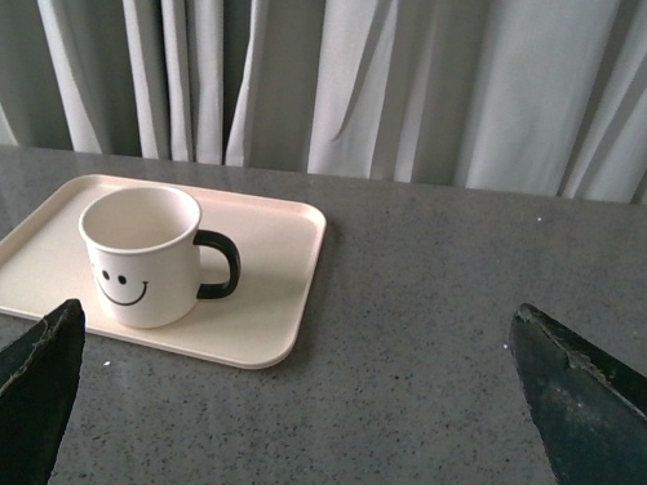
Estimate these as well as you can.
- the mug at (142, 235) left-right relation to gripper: left
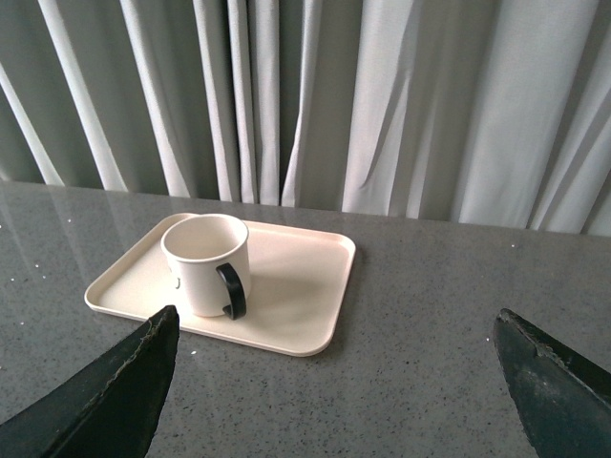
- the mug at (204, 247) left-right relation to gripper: left
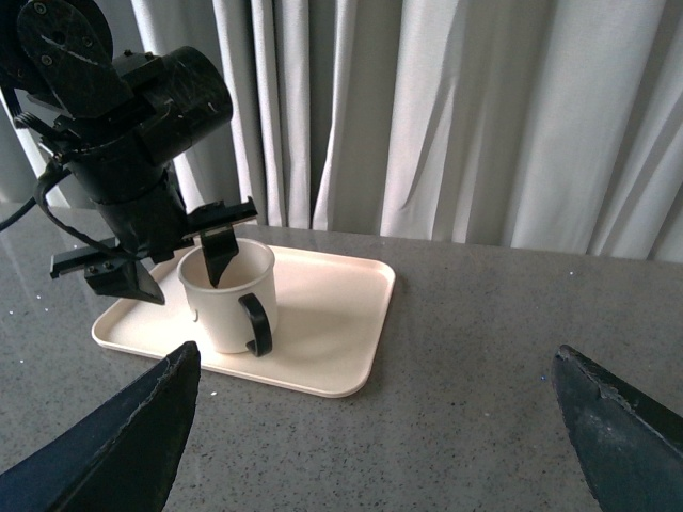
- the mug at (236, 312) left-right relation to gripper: left
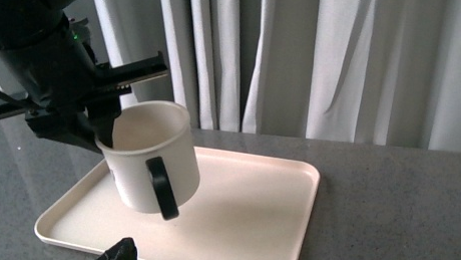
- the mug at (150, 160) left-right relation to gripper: left
